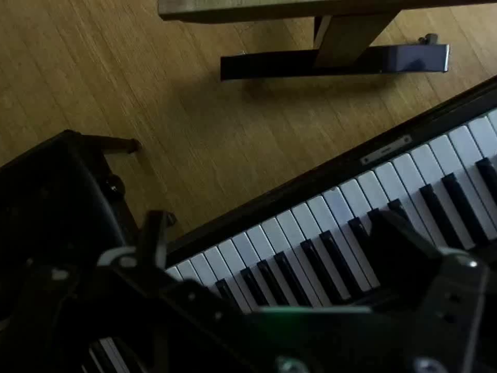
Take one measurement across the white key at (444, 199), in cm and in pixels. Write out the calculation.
Physical size ~ 14.8 cm
Edges: (418, 147), (469, 248)
Size in the image = sqrt((469 - 418)**2 + (248 - 147)**2) = 113 px
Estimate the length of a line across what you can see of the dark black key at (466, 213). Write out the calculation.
Physical size ~ 10.2 cm
Edges: (446, 175), (483, 245)
Size in the image = sqrt((483 - 446)**2 + (245 - 175)**2) = 79 px
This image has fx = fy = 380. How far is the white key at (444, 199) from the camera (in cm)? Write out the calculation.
Depth = focal length * physical size / size in the image = 380 * 14.8 / 113 = 49.8 cm
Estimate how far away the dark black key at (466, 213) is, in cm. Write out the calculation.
Depth = focal length * physical size / size in the image = 380 * 10.2 / 79 = 49.1 cm
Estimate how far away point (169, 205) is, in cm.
136.5
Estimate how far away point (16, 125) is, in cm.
152.5
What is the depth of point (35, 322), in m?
0.090
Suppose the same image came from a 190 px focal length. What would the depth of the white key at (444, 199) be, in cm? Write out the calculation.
Depth = focal length * physical size / size in the image = 190 * 14.8 / 113 = 24.9 cm
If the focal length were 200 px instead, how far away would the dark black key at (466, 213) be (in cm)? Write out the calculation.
Depth = focal length * physical size / size in the image = 200 * 10.2 / 79 = 25.8 cm
